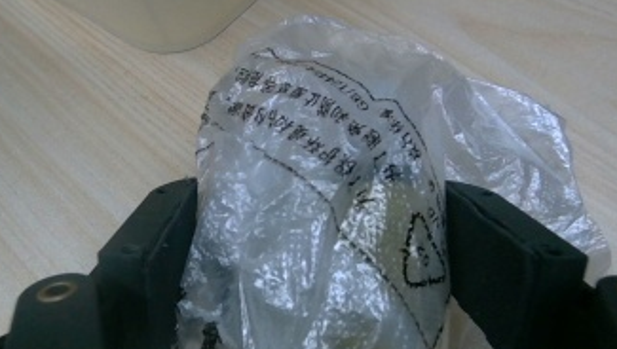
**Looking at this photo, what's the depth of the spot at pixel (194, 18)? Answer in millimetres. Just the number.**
144

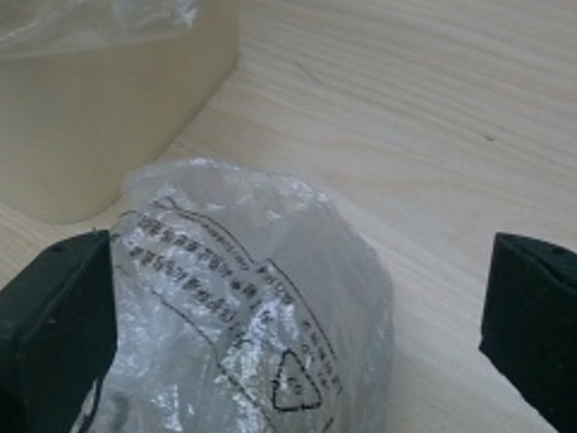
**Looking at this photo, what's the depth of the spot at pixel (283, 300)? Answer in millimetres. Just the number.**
127

